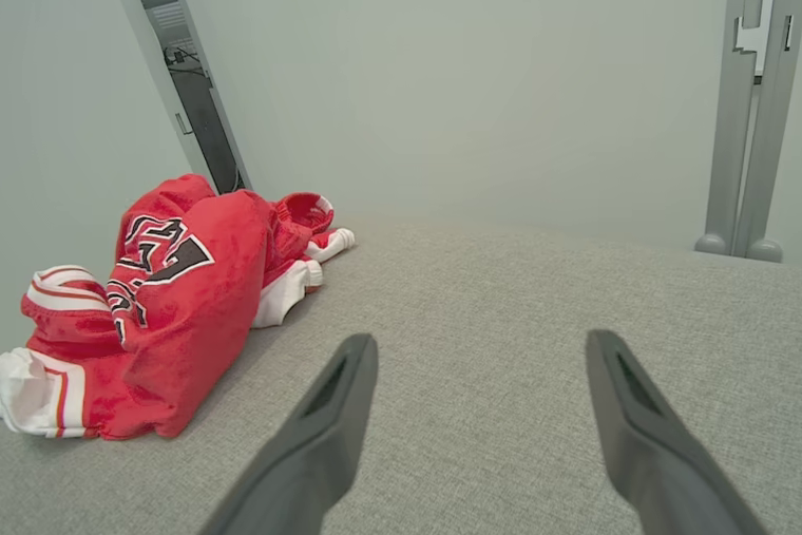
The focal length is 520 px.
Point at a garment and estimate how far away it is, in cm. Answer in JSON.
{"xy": [253, 241], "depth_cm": 36.3}
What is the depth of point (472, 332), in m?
0.340
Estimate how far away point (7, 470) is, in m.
0.317
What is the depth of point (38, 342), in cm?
40.1
